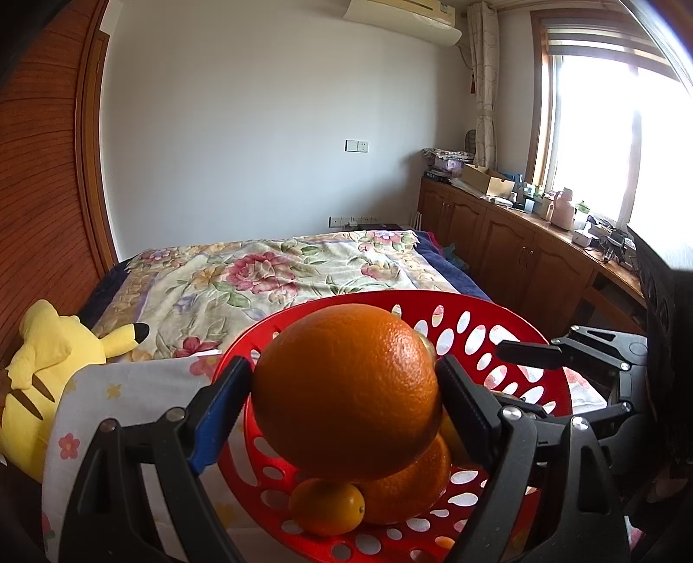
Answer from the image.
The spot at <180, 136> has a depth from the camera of one hundred thirty-three centimetres.
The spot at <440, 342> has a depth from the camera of twenty-five centimetres.
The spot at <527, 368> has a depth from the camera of eighteen centimetres.
